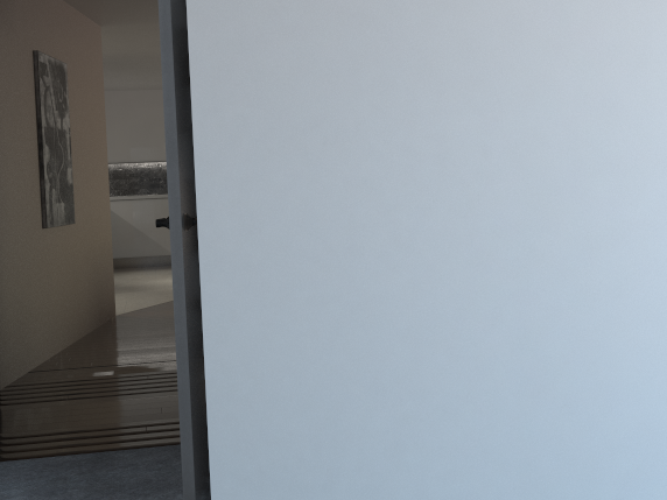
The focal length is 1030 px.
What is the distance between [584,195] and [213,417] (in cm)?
119

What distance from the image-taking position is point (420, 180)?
281cm

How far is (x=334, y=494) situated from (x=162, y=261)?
11.9 m

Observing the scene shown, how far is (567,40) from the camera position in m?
2.79

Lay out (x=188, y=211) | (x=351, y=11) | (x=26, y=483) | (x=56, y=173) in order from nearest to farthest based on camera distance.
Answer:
(x=351, y=11)
(x=188, y=211)
(x=26, y=483)
(x=56, y=173)

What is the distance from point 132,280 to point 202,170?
987 centimetres

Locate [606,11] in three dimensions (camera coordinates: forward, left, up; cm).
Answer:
(279, -76, 66)

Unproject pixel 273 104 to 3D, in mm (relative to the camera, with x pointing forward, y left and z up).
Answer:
(2793, 163, 398)

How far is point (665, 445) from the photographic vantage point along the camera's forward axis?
113 inches

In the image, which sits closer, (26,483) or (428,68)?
(428,68)

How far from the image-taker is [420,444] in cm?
286

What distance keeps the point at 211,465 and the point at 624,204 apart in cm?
135

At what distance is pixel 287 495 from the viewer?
287cm

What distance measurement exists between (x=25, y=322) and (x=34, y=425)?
1.58 m

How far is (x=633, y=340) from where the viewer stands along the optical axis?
2.85m

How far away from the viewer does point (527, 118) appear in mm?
2805

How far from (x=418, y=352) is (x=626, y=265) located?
2.07ft

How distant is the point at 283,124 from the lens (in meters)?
2.80

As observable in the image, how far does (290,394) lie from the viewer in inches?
112

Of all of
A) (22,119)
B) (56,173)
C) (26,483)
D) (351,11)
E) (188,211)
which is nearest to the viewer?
(351,11)

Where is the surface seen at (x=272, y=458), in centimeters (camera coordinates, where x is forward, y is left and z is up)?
(286, 17, -57)

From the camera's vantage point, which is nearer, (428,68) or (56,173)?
(428,68)
